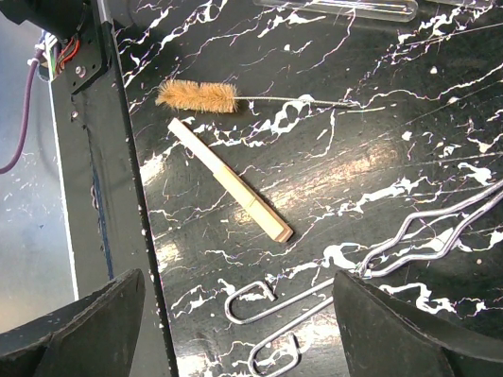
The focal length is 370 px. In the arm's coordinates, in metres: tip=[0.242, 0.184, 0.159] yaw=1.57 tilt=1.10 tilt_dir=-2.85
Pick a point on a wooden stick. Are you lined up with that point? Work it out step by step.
Wooden stick: pixel (260, 212)
Where the gripper would land if lowered straight down: (341, 282)
Offset right in the image ≈ -0.059 m
Offset up in the image ≈ 0.058 m
Image right, in the arm's axes = (cos(yaw), sin(yaw)) = (cos(1.57), sin(1.57)) = (0.001, 1.000)
Image up, in the arm's axes = (-sin(yaw), cos(yaw)) = (-1.000, 0.001)
Move = offset right × image right + offset up × image up = -0.059 × (0.001, 1.000) + 0.058 × (-1.000, 0.001) = (-0.058, -0.059) m
Goal = tip + move = (0.242, 0.184) + (-0.058, -0.059) = (0.184, 0.125) m
Distance to move = √((-0.058)² + (-0.059)²) = 0.083 m
Lined up (within 0.02 m)? 0.083 ≥ 0.02, so no
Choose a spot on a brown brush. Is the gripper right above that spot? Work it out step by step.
Brown brush: pixel (205, 96)
Where the gripper would land if lowered straight down: (341, 282)
Offset right in the image ≈ -0.112 m
Offset up in the image ≈ 0.173 m
Image right, in the arm's axes = (cos(yaw), sin(yaw)) = (cos(1.57), sin(1.57)) = (0.001, 1.000)
Image up, in the arm's axes = (-sin(yaw), cos(yaw)) = (-1.000, 0.001)
Move = offset right × image right + offset up × image up = -0.112 × (0.001, 1.000) + 0.173 × (-1.000, 0.001) = (-0.173, -0.112) m
Goal = tip + move = (0.242, 0.184) + (-0.173, -0.112) = (0.069, 0.072) m
Distance to move = √((-0.173)² + (-0.112)²) = 0.206 m
Lined up (within 0.02 m)? 0.206 ≥ 0.02, so no
